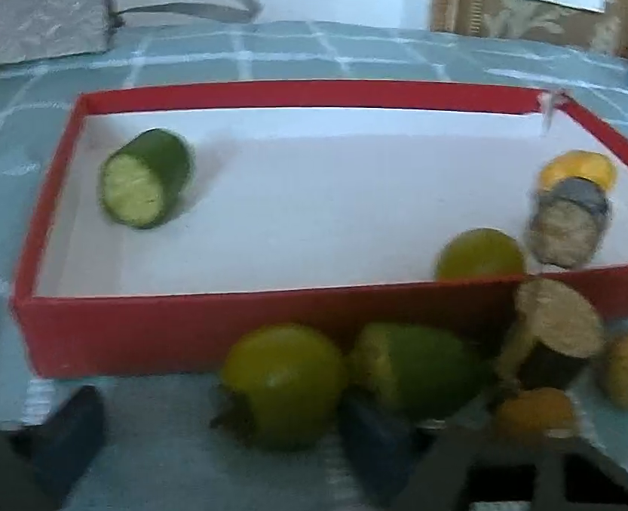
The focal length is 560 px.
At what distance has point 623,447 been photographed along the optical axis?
16.4 cm

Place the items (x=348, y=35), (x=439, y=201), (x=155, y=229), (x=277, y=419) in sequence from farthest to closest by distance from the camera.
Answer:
(x=348, y=35) > (x=439, y=201) > (x=155, y=229) > (x=277, y=419)

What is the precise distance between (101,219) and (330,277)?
10.6cm

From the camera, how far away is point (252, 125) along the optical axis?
1.058 ft

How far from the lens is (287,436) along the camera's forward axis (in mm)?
144

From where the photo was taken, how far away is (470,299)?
0.580ft

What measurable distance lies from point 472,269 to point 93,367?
129 mm

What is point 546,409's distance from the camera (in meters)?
0.148

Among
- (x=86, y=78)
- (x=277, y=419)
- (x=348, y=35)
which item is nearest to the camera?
(x=277, y=419)

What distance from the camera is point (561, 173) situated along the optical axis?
0.288 metres

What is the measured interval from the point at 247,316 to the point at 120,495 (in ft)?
0.206

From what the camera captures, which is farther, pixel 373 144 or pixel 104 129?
pixel 373 144

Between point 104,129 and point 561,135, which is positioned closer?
point 104,129

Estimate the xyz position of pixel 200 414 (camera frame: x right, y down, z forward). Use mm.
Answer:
(-33, 48, 162)

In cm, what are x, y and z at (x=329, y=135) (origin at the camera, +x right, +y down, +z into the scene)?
(1.0, -7.2, 33.4)

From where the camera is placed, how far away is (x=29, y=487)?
70 millimetres

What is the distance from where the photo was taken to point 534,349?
157 millimetres

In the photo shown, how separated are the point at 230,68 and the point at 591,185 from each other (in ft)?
1.019

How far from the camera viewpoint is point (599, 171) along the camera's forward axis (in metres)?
0.285

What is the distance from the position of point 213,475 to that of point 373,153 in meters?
0.219

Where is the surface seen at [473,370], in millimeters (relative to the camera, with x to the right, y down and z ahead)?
(48, 33, 160)

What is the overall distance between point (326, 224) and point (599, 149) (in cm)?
20.2
